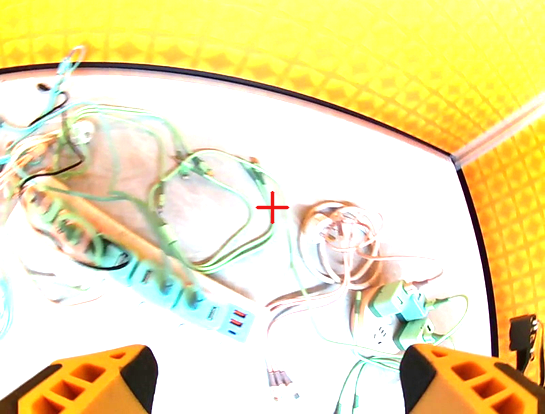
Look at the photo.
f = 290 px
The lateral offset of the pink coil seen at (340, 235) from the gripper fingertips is 9.1 centimetres to the right.
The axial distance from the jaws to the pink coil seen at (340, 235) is 27.9 centimetres.
